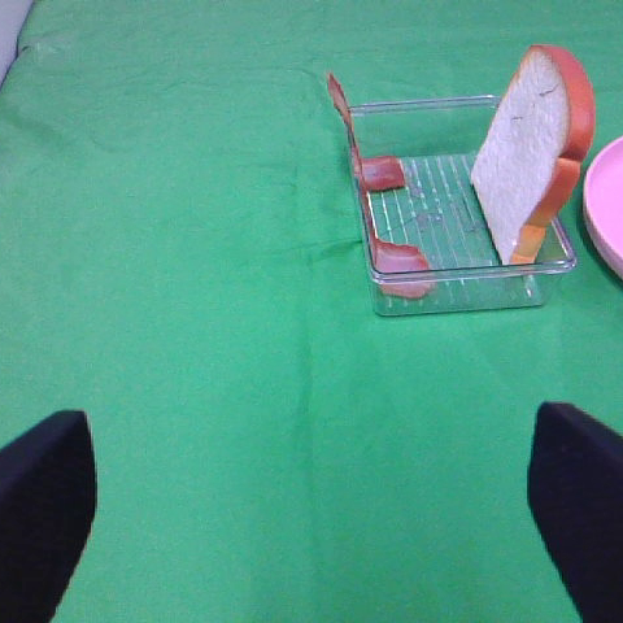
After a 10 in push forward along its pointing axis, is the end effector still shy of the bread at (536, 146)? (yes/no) yes
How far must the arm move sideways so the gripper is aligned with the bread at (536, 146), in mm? Approximately 154 mm to the right.
